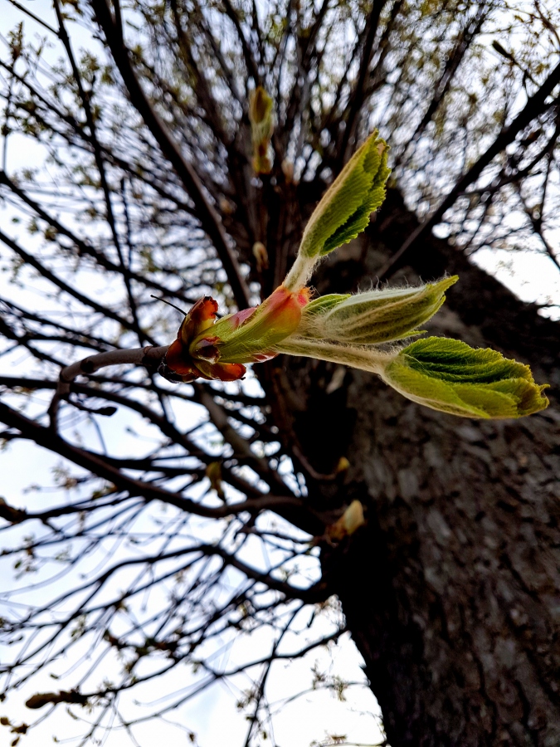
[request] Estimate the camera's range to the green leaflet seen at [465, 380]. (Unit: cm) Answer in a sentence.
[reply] The camera is separated from the green leaflet seen at [465, 380] by 10.6cm.
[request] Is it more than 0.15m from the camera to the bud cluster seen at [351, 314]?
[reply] no
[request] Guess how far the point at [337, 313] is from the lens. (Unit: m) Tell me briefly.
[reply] The point at [337, 313] sits 0.107m from the camera.
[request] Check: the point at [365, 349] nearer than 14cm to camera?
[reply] yes
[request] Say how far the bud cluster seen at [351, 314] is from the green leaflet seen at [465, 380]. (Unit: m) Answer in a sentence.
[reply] The vector from the bud cluster seen at [351, 314] to the green leaflet seen at [465, 380] has a length of 0.024m.
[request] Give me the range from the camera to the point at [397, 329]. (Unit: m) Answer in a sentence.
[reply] Looking through the camera, the point at [397, 329] is about 0.105m away.
